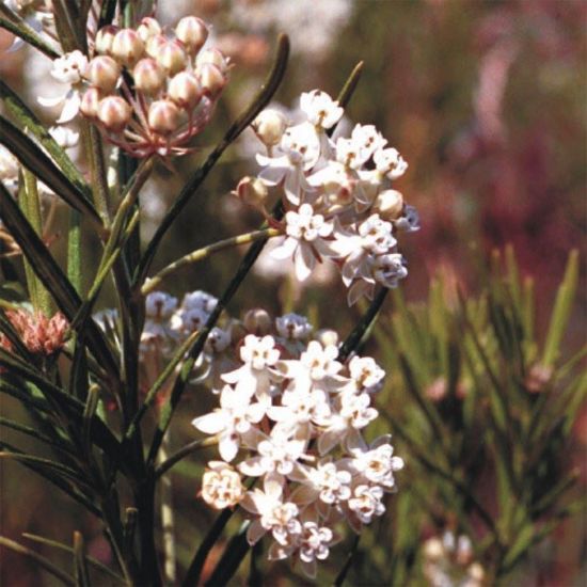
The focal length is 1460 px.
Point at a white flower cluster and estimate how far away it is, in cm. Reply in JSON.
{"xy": [295, 435], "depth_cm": 16.0}
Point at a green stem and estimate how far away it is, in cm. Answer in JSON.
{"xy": [206, 254], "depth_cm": 16.2}
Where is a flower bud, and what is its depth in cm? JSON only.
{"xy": [191, 33], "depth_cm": 16.4}
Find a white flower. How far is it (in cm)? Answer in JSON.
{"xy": [292, 160], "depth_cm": 16.3}
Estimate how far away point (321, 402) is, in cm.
16.0
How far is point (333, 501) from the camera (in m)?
0.160
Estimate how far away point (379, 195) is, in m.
0.165
